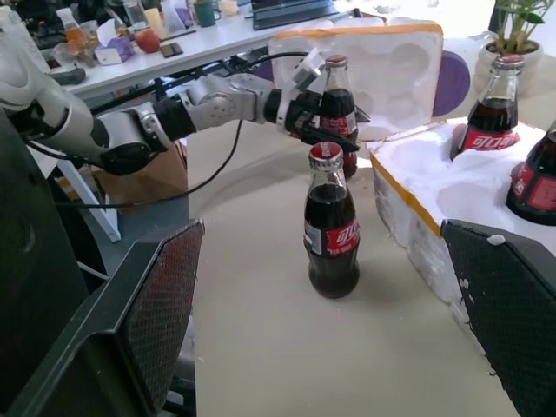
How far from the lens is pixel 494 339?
7.6 cm

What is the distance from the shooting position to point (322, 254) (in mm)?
329

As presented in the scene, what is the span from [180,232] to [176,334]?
24mm

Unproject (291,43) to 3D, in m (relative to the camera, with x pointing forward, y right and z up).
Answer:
(0.461, 0.024, 0.223)

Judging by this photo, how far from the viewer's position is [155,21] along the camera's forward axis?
1.446 m

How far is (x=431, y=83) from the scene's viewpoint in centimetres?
50.1

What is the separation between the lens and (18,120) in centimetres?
34.7

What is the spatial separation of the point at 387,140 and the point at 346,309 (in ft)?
0.671

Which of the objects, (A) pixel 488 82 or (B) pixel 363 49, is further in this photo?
(B) pixel 363 49

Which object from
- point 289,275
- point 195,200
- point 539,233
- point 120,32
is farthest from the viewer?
point 120,32

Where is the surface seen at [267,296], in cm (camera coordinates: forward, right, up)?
(39.9, -0.7, -10.3)

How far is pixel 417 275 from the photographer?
382 millimetres

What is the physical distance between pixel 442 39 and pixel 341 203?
1.077ft

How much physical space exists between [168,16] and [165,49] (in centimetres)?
27.3

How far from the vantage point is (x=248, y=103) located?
1.546 feet

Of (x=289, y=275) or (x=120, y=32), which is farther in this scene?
(x=120, y=32)

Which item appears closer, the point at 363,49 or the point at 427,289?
the point at 427,289

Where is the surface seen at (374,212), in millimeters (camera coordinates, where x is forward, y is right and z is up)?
(467, 138, -6)

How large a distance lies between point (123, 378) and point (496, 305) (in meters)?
0.078

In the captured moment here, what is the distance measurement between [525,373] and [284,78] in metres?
0.483

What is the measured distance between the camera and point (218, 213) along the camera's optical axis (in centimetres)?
51.4

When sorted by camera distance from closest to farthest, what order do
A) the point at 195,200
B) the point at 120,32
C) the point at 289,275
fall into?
the point at 289,275 < the point at 195,200 < the point at 120,32

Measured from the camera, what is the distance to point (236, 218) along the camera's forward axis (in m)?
0.500
